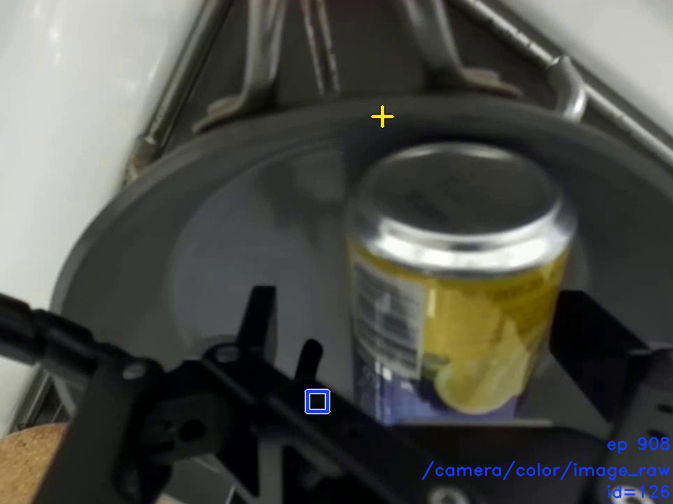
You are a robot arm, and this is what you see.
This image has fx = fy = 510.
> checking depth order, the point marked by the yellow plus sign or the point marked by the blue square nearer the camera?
The point marked by the blue square.
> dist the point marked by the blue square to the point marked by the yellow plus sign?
2.6 in.
